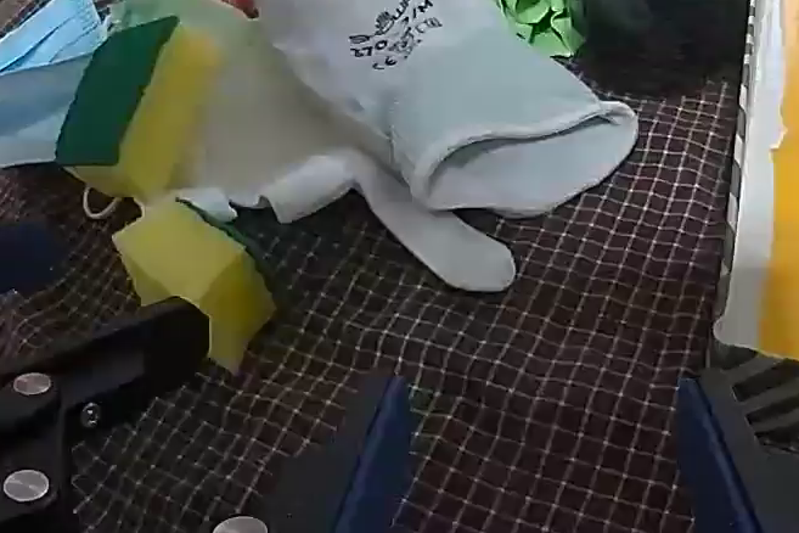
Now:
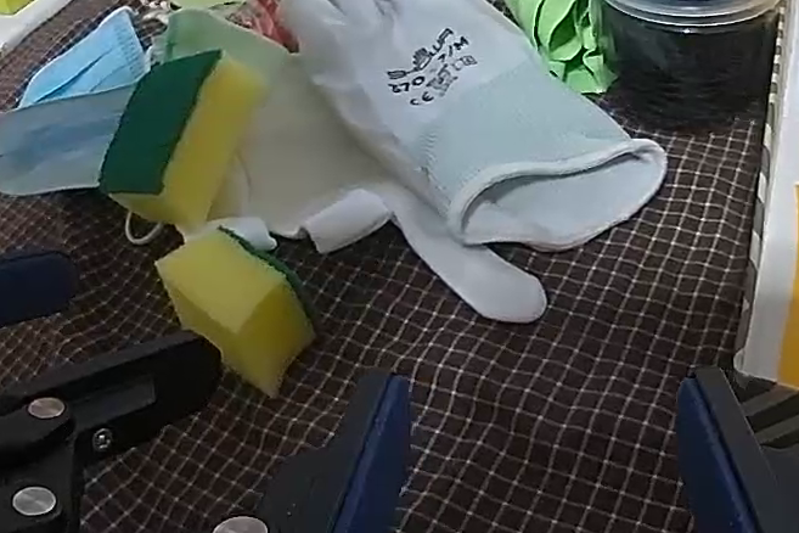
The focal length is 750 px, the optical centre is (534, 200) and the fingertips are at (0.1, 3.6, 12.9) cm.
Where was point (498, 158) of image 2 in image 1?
[464, 122]
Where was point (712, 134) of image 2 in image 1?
[683, 97]
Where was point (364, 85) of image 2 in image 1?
[325, 50]
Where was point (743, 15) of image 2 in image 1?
out of view
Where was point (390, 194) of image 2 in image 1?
[353, 160]
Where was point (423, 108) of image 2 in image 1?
[386, 73]
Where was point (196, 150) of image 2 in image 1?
[153, 119]
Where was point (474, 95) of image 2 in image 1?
[439, 59]
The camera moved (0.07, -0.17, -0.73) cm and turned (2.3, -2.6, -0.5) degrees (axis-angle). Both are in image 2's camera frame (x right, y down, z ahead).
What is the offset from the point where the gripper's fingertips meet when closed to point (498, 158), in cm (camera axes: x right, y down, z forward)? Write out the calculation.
Match in image 1: (464, 122)
Lens distortion: small
Without the rotation = (464, 122) rotated by (-2.3, 2.6, 0.5) degrees = (499, 152)
Shift in y = 152 − 158 = -6 px, too small to triangulate
Depth by eye ≈ 23.2 cm
Right of the camera = (x − centre x) × depth / focal length = (498 − 534) × 23.2 / 750 = -1.1 cm
Down from the camera = (y − centre y) × depth / focal length = (158 − 200) × 23.2 / 750 = -1.3 cm
Offset = (right, down, depth) − fingertips = (-1.1, -1.3, 23.2) − (0.1, 3.6, 12.9) = (-1.2, -4.9, 10.3) cm
Between the fingers? no
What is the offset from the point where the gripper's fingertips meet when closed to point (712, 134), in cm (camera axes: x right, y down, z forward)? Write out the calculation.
Match in image 1: (683, 97)
Lens distortion: small
Without the rotation = (683, 97) rotated by (-2.3, 2.6, 0.5) degrees = (719, 128)
Shift in x = 719 − 712 = 7 px, too small to triangulate
Depth by eye ≈ 27.2 cm
Right of the camera = (x − centre x) × depth / focal length = (712 − 534) × 27.2 / 750 = 6.5 cm
Down from the camera = (y − centre y) × depth / focal length = (134 − 200) × 27.2 / 750 = -2.4 cm
Offset = (right, down, depth) − fingertips = (6.5, -2.4, 27.2) − (0.1, 3.6, 12.9) = (6.4, -6.0, 14.3) cm
Between the fingers? no
